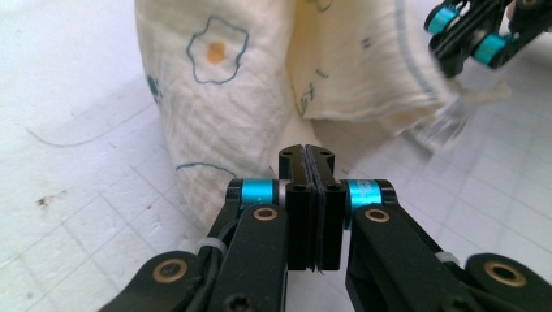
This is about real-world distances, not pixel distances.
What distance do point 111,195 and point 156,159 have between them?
0.029 meters

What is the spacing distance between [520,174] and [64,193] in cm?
24.7

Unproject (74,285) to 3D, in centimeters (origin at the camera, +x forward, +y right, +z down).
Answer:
(11.8, -8.5, 5.4)

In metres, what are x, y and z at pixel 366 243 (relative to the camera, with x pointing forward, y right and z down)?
(0.065, 0.021, 0.020)

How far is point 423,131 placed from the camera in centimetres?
17.4

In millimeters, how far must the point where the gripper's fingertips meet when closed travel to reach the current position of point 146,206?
80

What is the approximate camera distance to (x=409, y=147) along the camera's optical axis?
16.7 cm

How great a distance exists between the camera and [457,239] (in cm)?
13.6

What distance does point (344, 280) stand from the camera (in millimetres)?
124

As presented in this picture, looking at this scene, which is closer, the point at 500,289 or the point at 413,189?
the point at 500,289

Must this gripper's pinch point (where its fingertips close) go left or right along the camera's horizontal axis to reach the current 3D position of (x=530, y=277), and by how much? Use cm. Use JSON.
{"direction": "right", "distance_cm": 3.9}

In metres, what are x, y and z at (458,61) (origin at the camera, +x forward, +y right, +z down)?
(0.156, 0.102, -0.053)

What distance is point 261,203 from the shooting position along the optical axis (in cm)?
8.5

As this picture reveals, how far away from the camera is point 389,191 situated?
8.4 centimetres

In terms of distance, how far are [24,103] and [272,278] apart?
0.207m

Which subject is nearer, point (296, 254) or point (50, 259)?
point (296, 254)

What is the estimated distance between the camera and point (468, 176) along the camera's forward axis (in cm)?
15.8

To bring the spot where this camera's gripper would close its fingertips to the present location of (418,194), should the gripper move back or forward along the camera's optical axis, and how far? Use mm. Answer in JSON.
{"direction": "forward", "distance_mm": 36}

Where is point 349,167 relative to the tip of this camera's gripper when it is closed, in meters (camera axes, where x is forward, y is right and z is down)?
(0.044, 0.031, -0.001)

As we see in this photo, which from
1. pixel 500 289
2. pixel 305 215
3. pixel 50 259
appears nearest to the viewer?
pixel 500 289

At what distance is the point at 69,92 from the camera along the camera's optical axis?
182mm

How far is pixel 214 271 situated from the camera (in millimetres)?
58

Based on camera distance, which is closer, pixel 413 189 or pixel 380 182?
pixel 380 182

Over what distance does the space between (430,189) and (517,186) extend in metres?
0.050

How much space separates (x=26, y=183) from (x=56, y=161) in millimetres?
16

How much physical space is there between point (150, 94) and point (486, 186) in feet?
0.681

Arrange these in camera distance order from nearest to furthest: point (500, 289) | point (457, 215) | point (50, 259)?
point (500, 289)
point (50, 259)
point (457, 215)
